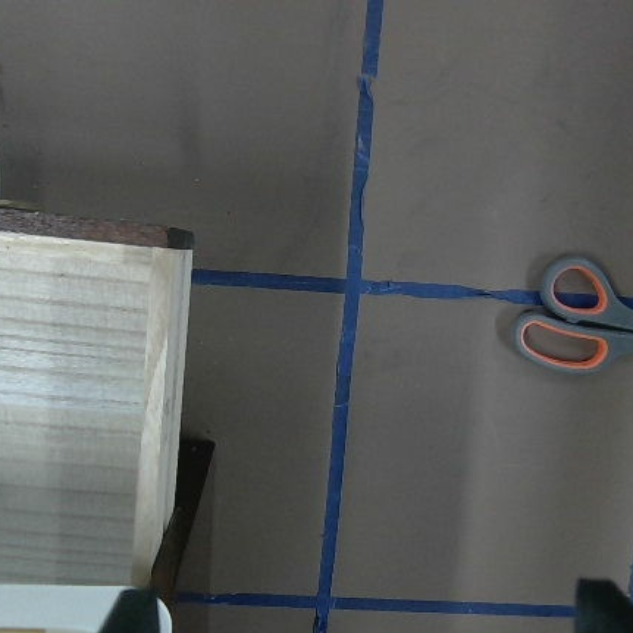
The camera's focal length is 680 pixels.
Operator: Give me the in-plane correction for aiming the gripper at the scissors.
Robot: Right by 20.3 cm / up by 3.7 cm.
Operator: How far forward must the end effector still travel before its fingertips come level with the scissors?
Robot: 32.3 cm.
